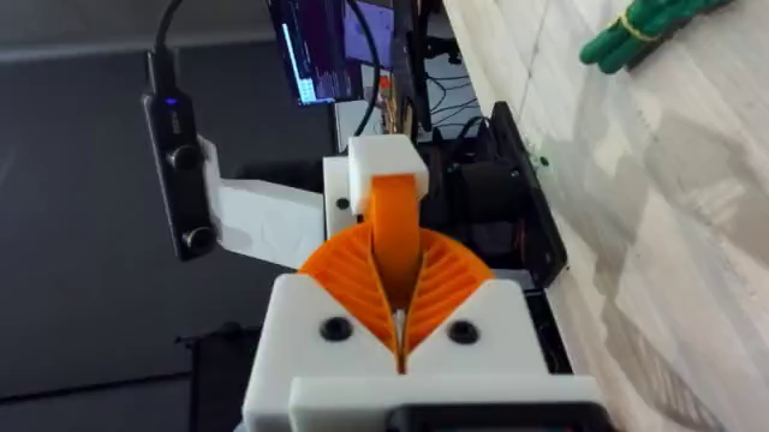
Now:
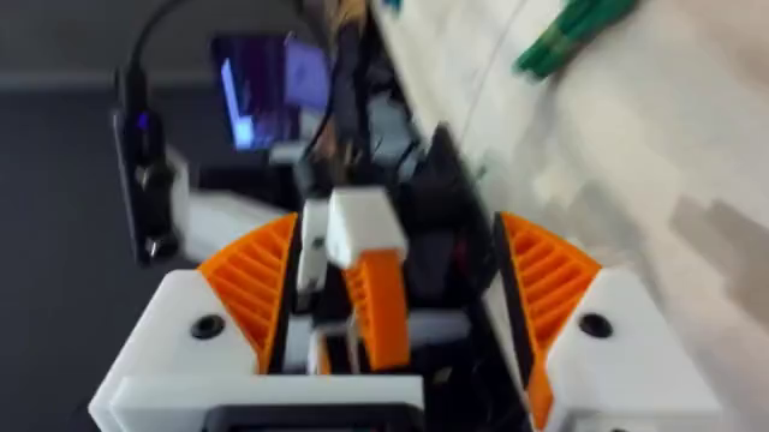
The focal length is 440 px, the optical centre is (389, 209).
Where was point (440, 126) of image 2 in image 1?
[498, 107]
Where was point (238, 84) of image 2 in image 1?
[297, 41]
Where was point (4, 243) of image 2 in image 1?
[103, 202]
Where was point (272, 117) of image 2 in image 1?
[332, 77]
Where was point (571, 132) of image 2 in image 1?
[646, 136]
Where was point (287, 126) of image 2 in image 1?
[349, 85]
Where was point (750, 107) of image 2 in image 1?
out of view
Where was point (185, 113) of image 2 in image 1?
[251, 72]
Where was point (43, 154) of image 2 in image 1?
[129, 119]
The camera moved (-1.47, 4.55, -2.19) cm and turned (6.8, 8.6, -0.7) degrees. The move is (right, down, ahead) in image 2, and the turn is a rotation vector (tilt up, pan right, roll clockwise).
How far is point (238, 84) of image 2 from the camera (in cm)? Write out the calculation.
Same point in image 1: (297, 41)
Lens distortion: small
Without the rotation = (297, 41) rotated by (-6.8, -8.6, 0.7) degrees = (232, 91)
Parallax in y = 91 - 84 = 7 px, too small to triangulate
Depth ≈ 206.8 cm
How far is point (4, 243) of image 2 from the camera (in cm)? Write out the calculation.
Same point in image 1: (103, 202)
Lens distortion: small
Without the rotation = (103, 202) rotated by (-6.8, -8.6, 0.7) degrees = (-4, 252)
Parallax in y = 252 - 243 = 9 px, too small to triangulate
Depth ≈ 236.2 cm
